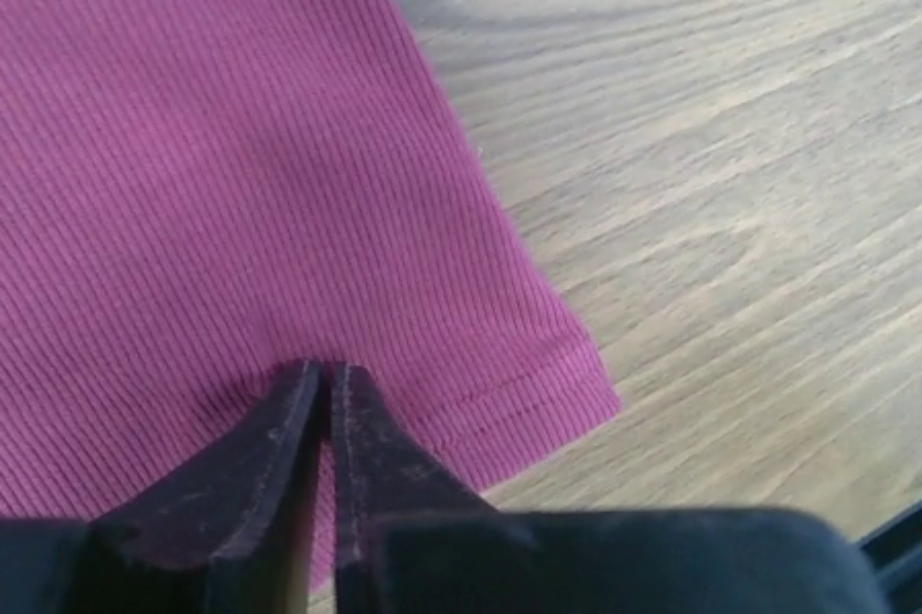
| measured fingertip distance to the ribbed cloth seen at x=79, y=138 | 6 centimeters |
